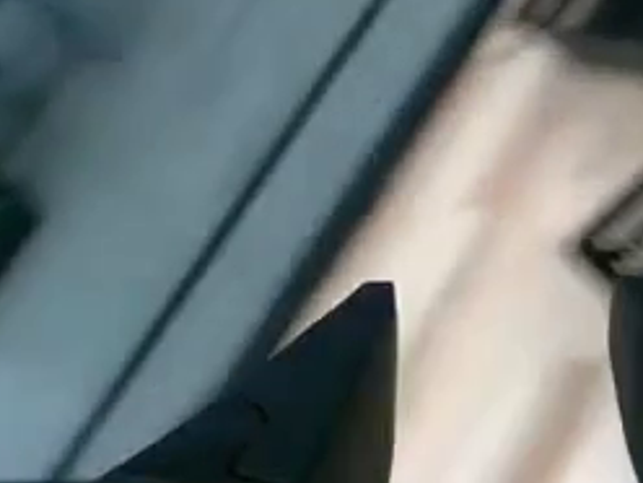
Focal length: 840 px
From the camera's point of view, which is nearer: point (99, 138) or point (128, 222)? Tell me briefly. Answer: Point (99, 138) and point (128, 222) differ in depth, and the closer of them is point (128, 222).
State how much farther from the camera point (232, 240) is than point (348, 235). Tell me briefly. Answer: The extra depth of point (232, 240) over point (348, 235) is 153.6 centimetres.
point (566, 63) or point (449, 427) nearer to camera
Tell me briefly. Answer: From the camera's viewpoint, the closer of point (566, 63) and point (449, 427) is point (449, 427).
